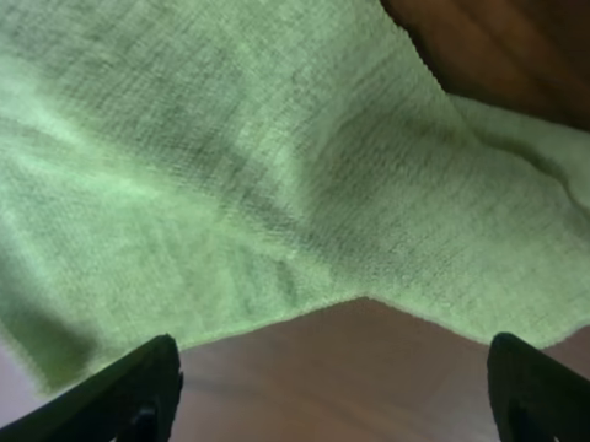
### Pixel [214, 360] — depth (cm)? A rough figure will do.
It's about 20 centimetres away.

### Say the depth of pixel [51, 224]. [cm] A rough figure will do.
Around 17 centimetres.

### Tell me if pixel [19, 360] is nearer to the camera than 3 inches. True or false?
false

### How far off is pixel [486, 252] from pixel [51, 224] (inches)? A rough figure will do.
It's about 7 inches.

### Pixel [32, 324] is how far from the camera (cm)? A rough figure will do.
Around 19 centimetres.

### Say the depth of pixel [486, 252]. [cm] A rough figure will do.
17 centimetres.

